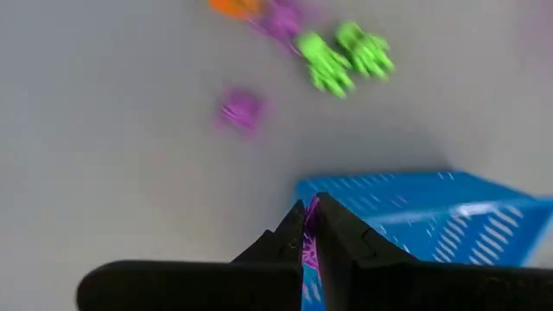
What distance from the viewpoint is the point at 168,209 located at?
0.163 meters

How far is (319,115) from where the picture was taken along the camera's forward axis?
158 millimetres

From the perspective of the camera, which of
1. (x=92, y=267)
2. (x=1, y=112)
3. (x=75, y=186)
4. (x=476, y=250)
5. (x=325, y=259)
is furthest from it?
(x=476, y=250)

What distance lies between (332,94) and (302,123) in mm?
22

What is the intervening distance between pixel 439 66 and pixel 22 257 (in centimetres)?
26.1

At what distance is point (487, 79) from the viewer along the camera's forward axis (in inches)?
6.79

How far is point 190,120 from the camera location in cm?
14.3

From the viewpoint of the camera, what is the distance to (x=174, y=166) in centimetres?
15.2

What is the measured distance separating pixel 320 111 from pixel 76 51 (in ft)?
0.390

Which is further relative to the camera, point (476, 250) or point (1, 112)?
point (476, 250)

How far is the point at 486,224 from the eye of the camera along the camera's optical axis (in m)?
0.188

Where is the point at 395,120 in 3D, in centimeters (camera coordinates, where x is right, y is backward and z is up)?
(7.1, -17.1, 2.3)

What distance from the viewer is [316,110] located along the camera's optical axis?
0.156 metres

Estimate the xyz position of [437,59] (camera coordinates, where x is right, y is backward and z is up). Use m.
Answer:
(0.091, -0.159, 0.057)

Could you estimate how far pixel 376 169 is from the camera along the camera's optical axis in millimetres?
184

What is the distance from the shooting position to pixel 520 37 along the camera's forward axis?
0.164 metres

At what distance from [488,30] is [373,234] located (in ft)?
0.521

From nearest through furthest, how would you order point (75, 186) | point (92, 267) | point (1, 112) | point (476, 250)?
1. point (1, 112)
2. point (75, 186)
3. point (92, 267)
4. point (476, 250)

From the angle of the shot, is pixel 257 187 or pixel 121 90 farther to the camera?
pixel 257 187

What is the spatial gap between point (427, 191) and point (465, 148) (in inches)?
2.42

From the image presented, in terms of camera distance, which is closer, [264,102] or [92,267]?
[264,102]

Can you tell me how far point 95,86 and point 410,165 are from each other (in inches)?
7.40

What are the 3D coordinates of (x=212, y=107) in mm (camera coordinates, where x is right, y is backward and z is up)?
(-34, -143, 26)
